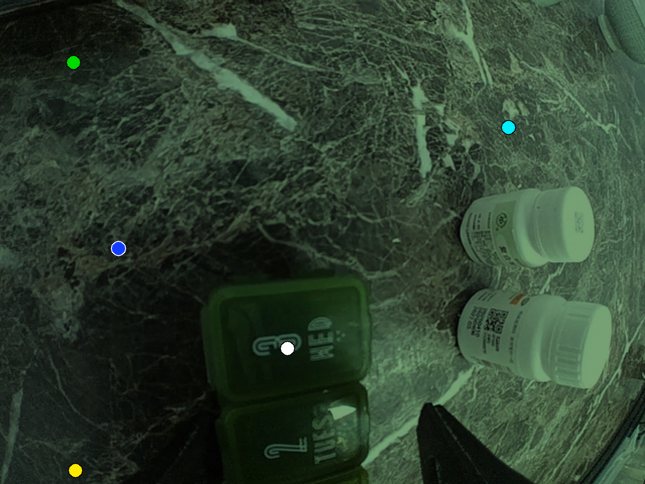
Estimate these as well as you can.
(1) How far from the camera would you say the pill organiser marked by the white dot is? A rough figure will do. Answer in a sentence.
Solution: Judging by eye, the pill organiser marked by the white dot is 8 cm from the camera.
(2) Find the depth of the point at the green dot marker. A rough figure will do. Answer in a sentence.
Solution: In this image, the depth of the point at the green dot marker is roughly 8 cm.
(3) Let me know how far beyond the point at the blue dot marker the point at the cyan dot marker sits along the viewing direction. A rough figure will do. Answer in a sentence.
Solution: The offset in depth of the point at the cyan dot marker relative to the point at the blue dot marker is 7 cm.
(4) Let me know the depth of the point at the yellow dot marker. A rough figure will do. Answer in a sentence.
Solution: The image puts the point at the yellow dot marker at a depth of 8 cm.
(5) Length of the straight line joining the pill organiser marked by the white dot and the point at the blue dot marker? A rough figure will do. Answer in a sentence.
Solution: The Euclidean distance from the pill organiser marked by the white dot to the point at the blue dot marker measures 5 cm.
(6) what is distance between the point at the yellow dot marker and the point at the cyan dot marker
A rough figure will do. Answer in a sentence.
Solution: Measured in 3D, the distance from the point at the yellow dot marker to the point at the cyan dot marker is 23 cm.
